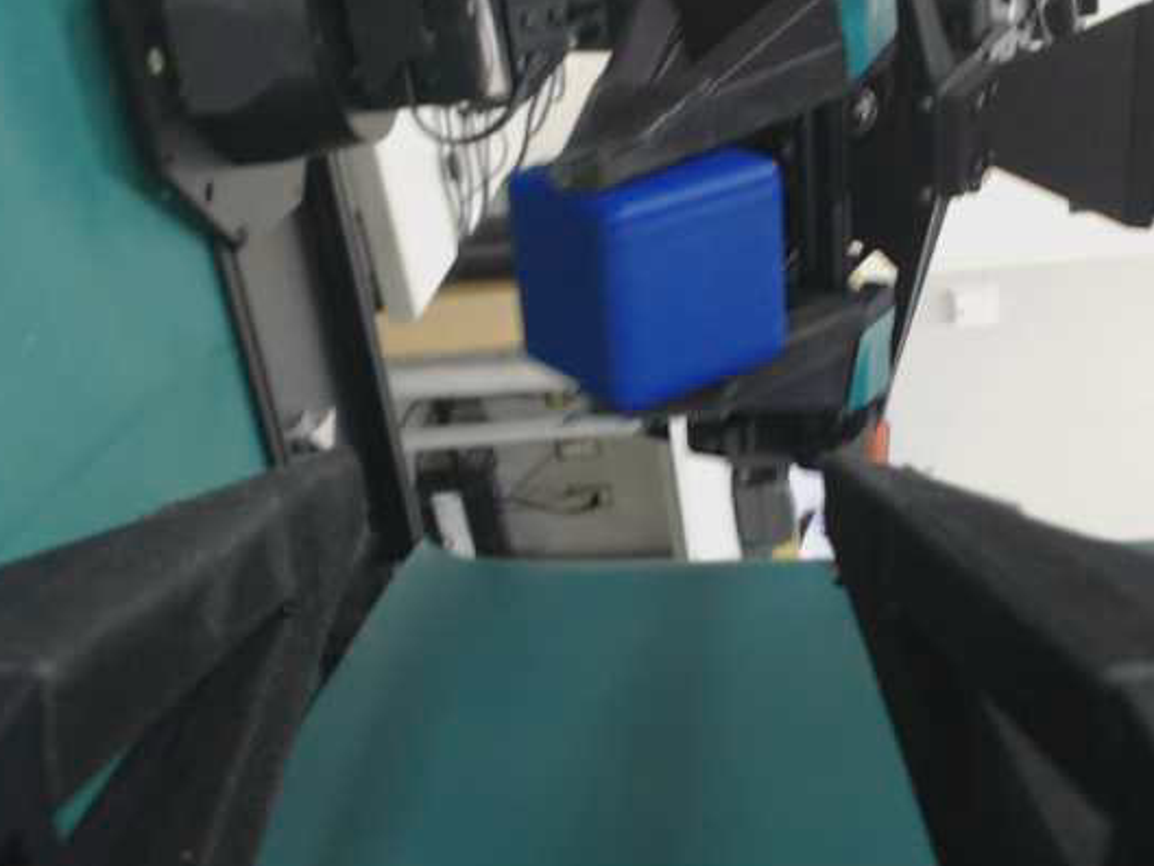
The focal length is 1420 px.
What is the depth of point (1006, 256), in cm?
257.0
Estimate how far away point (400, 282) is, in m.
1.024
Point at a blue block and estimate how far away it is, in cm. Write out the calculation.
Position in the image: (648, 278)
Edge pixels: (521, 296), (782, 271)
Apparent size = √((782 - 521)² + (296 - 271)²) = 262 px
True size ≈ 5.0 cm
Depth = focal length × true size / apparent size = 1420 × 5.0 / 262 = 27.1 cm
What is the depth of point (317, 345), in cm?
81.4
